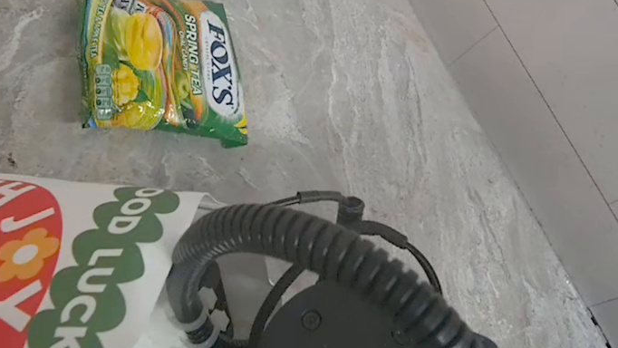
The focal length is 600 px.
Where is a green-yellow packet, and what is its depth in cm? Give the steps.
Pixel: (157, 41)
Edges: (81, 52), (238, 74)
Span in the image = sqrt((238 - 81)^2 + (74 - 52)^2) = 159 px
Physical span ≈ 13.7 cm
Depth = focal length * physical span / span in the image = 600 * 13.7 / 159 = 51.7 cm
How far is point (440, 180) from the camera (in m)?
0.650
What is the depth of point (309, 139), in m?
0.583
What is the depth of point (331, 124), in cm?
60.5
